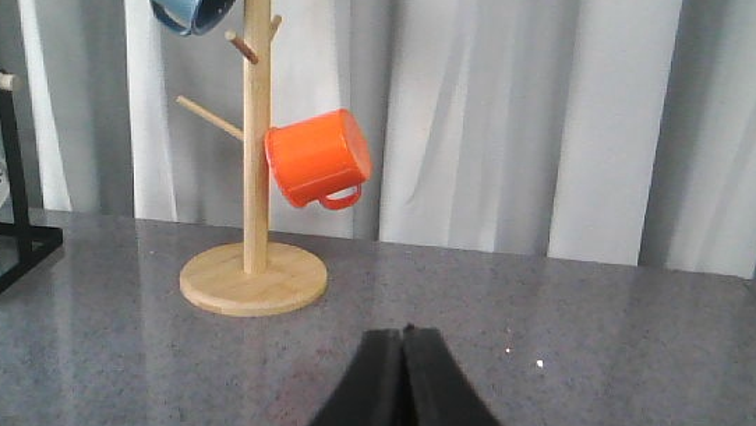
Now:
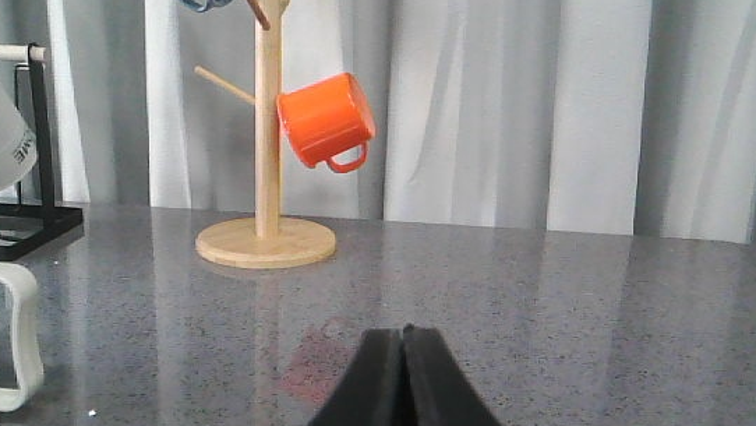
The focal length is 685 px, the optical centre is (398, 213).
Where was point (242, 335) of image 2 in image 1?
[223, 421]
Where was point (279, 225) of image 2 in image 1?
[268, 256]
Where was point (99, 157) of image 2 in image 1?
[80, 164]
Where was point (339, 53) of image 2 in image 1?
[334, 76]
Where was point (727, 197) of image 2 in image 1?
[738, 232]
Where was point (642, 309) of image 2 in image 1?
[644, 381]
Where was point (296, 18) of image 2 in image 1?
[288, 33]
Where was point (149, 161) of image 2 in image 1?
[133, 170]
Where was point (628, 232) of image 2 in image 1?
[632, 263]
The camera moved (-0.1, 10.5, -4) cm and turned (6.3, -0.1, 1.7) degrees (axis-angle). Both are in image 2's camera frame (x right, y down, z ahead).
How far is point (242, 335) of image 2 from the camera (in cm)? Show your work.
In image 1: (223, 421)
Lens distortion: small
Without the rotation = (223, 421) rotated by (-6.3, 0.1, -1.7) degrees = (225, 512)
Disparity in y = 512 - 335 = 177 px
Pixels from centre = 512 - 213 = 299 px
Depth = (focal length · move down - pixels from centre · move ahead) / disparity = (685 · 10.5 - 299 · (-4)) / 177 = (7192.5 - (-1196)) / 177 = 8388.5 / 177 = 47.4 cm
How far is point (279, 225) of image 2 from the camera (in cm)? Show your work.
In image 1: (268, 256)
Lens distortion: small
Without the rotation = (268, 256) rotated by (-6.3, 0.1, -1.7) degrees = (270, 336)
Disparity in y = 336 - 225 = 111 px
Pixels from centre = 336 - 213 = 123 px
Depth = (focal length · move down - pixels from centre · move ahead) / disparity = (685 · 10.5 - 123 · (-4)) / 111 = (7192.5 - (-492)) / 111 = 7684.5 / 111 = 69.2 cm
